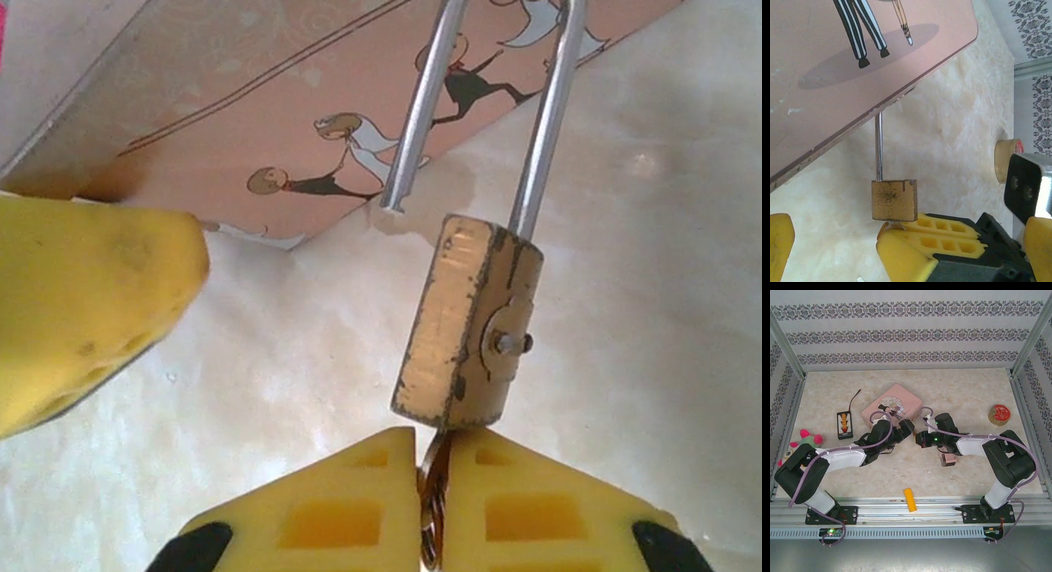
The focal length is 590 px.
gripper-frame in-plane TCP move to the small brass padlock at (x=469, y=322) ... 0.5 cm right and 3.0 cm up
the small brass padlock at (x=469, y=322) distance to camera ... 7.5 cm
